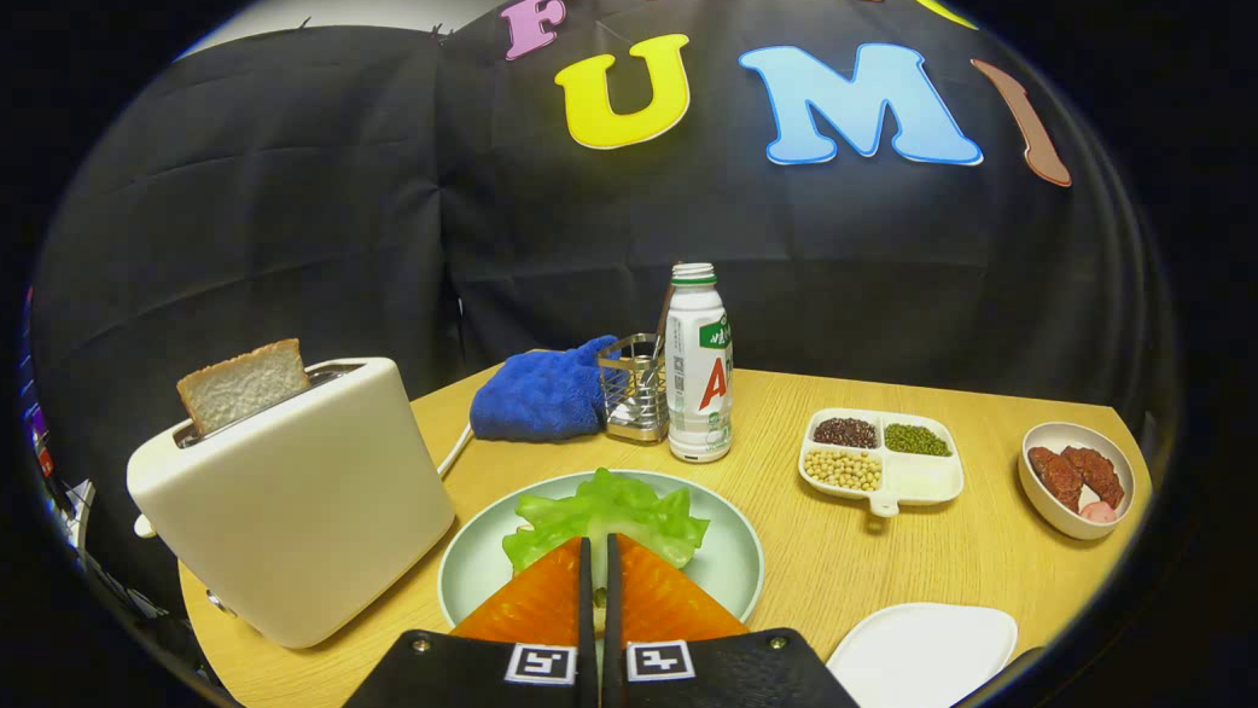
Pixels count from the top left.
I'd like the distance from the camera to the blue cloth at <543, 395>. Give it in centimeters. The blue cloth at <543, 395> sits about 46.4 cm away.
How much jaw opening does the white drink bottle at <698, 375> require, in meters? 0.062 m or so.
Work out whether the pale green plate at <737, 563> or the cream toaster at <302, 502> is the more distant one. It would be the pale green plate.
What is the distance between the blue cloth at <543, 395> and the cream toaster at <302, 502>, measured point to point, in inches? Roughly 12.5 in in a straight line.
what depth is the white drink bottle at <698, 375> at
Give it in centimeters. 33.9 cm.
